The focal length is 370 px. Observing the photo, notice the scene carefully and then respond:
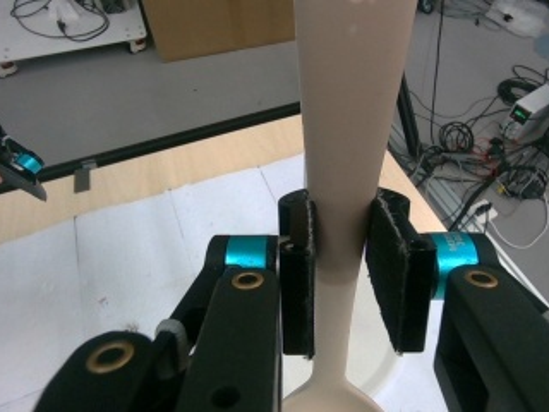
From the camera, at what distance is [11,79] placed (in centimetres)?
176.8

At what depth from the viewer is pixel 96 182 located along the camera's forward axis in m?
0.562

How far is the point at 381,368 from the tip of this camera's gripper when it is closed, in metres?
0.312

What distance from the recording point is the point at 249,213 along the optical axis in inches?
19.58

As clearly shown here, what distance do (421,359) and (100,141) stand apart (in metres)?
1.481

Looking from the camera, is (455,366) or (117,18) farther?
(117,18)

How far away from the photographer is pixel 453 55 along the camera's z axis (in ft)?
6.164

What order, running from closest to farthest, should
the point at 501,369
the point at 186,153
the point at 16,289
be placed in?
1. the point at 501,369
2. the point at 16,289
3. the point at 186,153

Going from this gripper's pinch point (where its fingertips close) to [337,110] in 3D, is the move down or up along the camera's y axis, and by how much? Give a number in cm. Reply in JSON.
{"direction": "up", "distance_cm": 2.5}

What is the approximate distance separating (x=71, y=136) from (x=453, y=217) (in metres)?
1.503

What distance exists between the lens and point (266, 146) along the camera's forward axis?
587 millimetres

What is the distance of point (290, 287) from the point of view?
7.7cm

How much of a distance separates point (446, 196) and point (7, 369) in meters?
1.296

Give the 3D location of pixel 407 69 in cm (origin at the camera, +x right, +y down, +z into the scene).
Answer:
(66.6, -68.3, 181.4)

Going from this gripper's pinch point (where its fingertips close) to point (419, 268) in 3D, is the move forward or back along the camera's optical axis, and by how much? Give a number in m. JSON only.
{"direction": "back", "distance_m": 0.039}

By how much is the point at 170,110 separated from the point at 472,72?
4.789ft

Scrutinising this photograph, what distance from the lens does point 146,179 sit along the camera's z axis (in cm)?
55.9

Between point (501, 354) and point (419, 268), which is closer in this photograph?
point (501, 354)

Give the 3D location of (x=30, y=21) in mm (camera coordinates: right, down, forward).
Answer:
(-1175, -892, 1878)

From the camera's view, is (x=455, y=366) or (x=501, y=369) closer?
(x=501, y=369)

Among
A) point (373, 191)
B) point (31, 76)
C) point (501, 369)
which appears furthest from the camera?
point (31, 76)

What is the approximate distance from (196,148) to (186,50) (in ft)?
4.616

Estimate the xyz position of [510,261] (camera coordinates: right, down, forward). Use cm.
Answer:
(77.1, 18.2, 115.9)

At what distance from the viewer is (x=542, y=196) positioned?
1.304 meters

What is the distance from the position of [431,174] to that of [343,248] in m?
1.398

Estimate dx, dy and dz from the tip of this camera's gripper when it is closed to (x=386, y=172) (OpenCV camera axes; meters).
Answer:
(0.152, -0.057, 0.438)

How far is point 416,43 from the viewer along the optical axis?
1.946m
